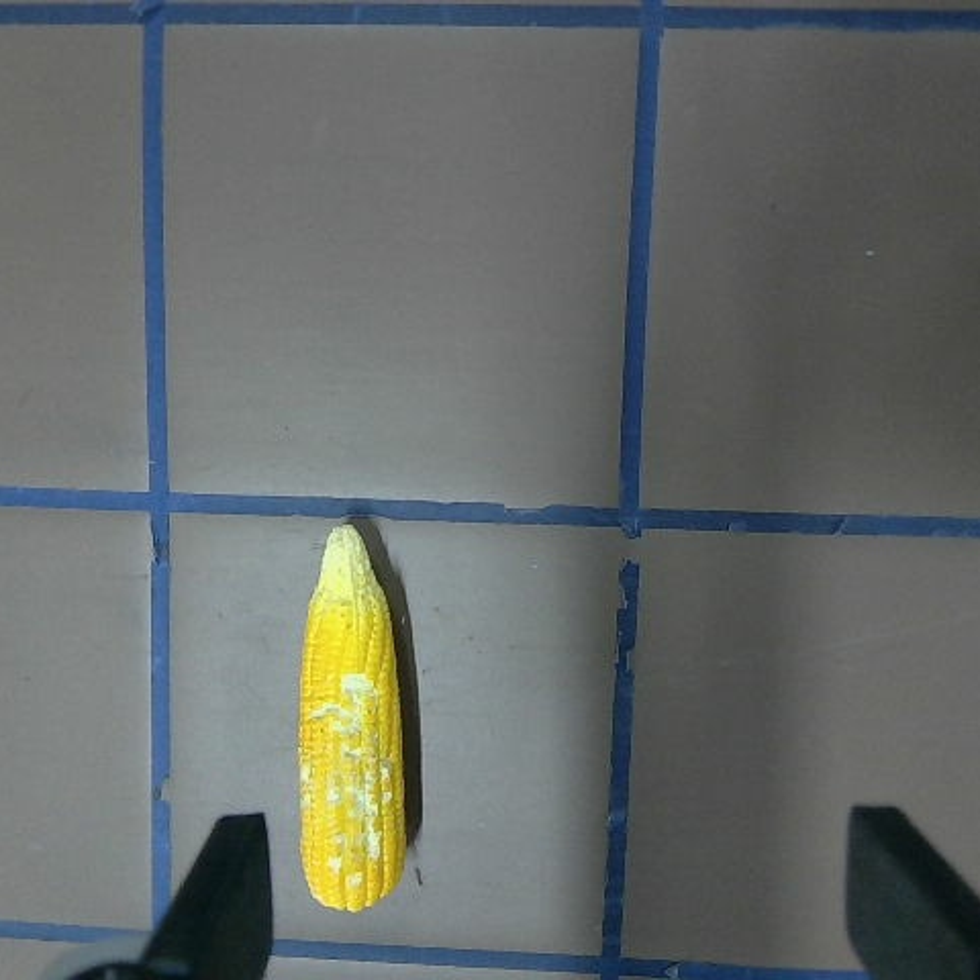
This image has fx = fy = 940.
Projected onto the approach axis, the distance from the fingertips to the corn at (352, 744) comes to 29cm.
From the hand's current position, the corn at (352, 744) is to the left.
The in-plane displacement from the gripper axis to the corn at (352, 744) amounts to 7cm left and 9cm down.
